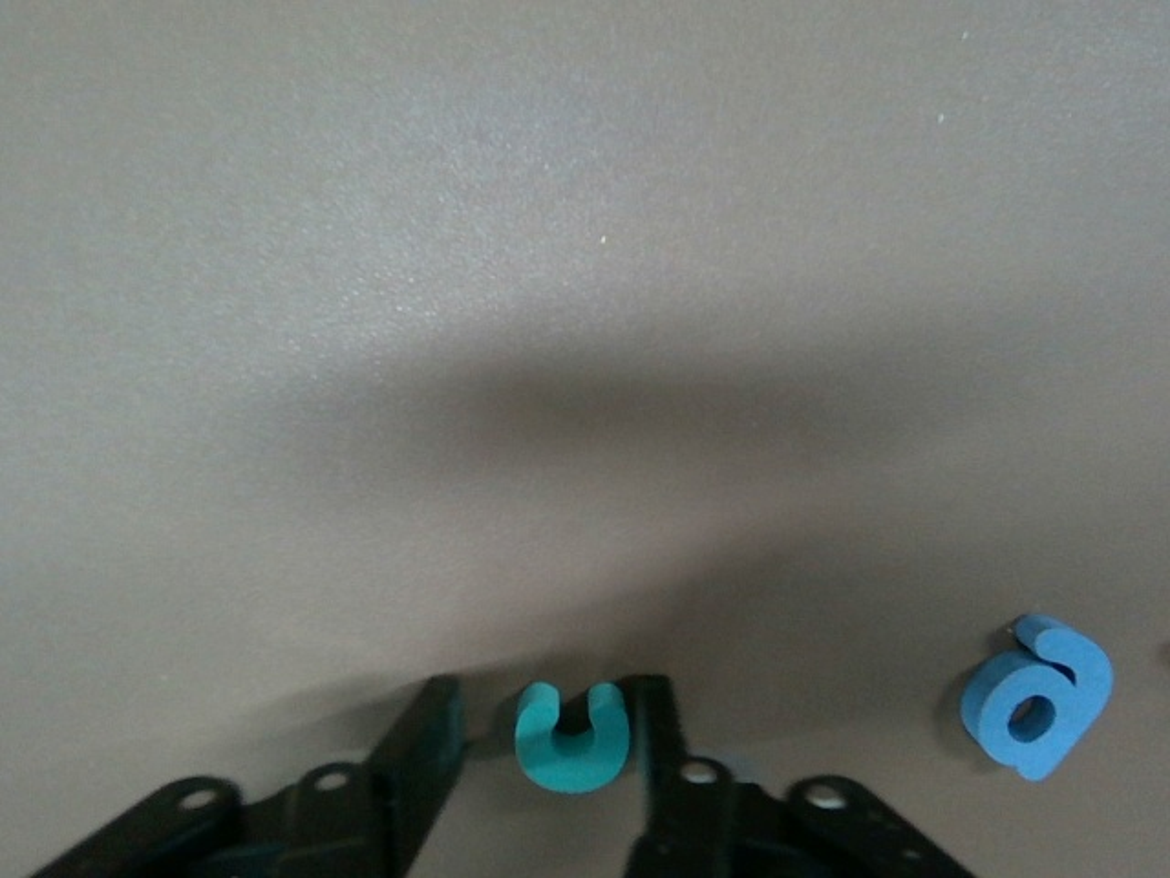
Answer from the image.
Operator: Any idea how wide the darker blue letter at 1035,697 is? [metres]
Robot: 0.033 metres
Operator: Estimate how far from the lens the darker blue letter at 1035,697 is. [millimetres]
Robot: 156 millimetres
